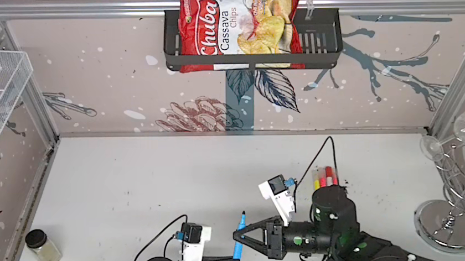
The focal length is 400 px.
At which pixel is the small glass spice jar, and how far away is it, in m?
(39, 243), 0.886 m
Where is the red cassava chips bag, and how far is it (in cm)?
(218, 30), 89.9 cm
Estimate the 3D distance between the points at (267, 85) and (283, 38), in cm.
27.3
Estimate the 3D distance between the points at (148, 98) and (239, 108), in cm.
27.1
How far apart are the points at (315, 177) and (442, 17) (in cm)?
50.8
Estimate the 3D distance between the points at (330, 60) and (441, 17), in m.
0.325
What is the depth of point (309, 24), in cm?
94.2
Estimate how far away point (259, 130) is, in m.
1.263
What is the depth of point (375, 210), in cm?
105.8
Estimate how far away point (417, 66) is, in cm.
110.1
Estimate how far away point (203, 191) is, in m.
1.100
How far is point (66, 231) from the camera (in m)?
1.017
